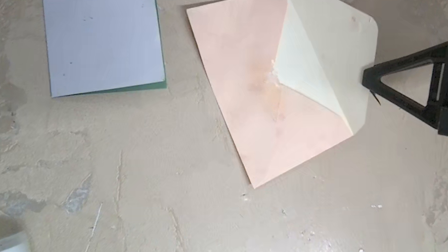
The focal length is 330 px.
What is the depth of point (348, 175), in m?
0.346
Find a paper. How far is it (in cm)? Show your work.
Pixel: (100, 11)
Edges: (44, 10), (155, 0)
Size in the image = √((155 - 44)² + (10 - 0)²) = 111 px
Real size ≈ 8.5 cm
Depth = focal length · real size / size in the image = 330 · 8.5 / 111 = 25.3 cm
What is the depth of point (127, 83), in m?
0.260
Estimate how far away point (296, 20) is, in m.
0.345
